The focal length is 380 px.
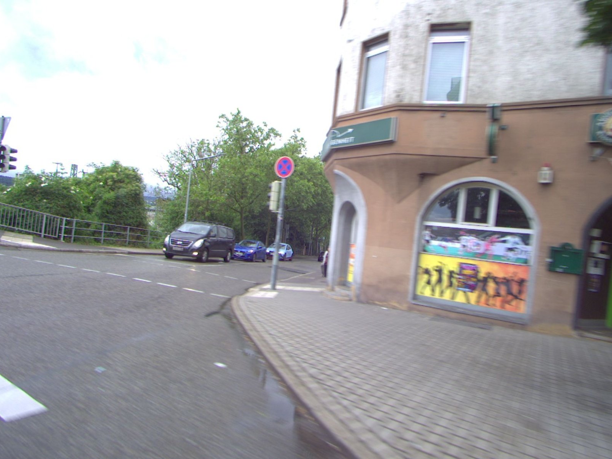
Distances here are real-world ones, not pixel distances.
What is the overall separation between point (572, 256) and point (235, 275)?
10.9 meters

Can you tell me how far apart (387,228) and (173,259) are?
1253cm

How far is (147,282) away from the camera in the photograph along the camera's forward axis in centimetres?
941

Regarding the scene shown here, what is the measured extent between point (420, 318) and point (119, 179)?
19.2 m

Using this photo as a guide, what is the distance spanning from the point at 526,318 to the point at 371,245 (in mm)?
3575

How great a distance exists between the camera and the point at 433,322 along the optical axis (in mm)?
7482

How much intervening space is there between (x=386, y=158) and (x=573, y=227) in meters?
3.90

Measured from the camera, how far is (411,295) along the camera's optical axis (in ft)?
28.0

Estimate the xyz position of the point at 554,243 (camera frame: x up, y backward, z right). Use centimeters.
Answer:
(-25, -710, 479)

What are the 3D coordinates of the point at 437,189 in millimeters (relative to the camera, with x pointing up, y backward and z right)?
(854, -8384, 2942)

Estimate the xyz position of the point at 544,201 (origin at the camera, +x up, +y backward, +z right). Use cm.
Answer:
(54, -722, 464)

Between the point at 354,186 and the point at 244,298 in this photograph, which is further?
the point at 354,186

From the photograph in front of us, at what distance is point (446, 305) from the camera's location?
8157 millimetres

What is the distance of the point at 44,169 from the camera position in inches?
691

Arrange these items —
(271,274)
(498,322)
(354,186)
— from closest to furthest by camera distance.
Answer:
(498,322), (354,186), (271,274)

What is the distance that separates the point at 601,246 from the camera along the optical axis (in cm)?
696

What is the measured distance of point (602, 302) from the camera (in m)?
7.23

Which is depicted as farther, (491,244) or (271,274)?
(271,274)

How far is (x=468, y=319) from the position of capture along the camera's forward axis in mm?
7853

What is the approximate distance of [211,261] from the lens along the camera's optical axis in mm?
19894

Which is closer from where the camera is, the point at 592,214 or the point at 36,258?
the point at 592,214

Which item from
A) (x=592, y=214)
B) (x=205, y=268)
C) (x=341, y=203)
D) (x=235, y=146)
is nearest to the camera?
(x=592, y=214)

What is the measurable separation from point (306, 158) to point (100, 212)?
27868mm
